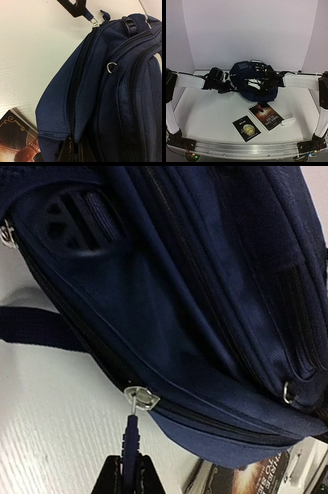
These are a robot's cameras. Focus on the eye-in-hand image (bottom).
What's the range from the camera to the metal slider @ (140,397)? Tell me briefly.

I'd say 105 millimetres.

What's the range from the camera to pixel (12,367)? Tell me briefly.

I'd say 148 millimetres.

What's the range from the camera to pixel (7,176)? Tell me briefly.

I'd say 82 millimetres.

